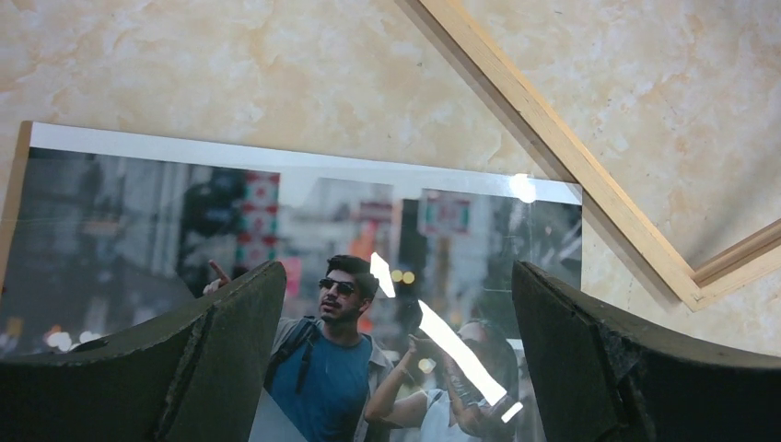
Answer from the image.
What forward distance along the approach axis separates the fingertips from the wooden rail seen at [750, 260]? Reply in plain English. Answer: The fingertips would draw even with the wooden rail seen at [750, 260] after a forward move of 4 in.
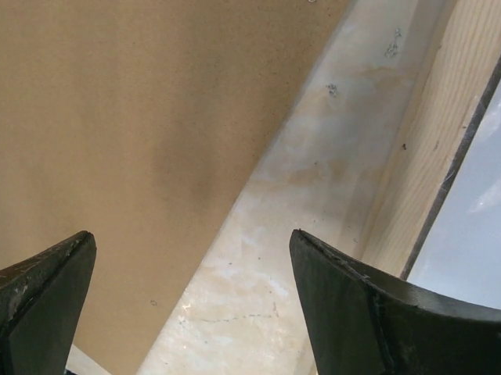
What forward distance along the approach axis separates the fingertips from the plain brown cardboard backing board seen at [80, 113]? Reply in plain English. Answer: The fingertips would draw even with the plain brown cardboard backing board seen at [80, 113] after a forward move of 3 in.
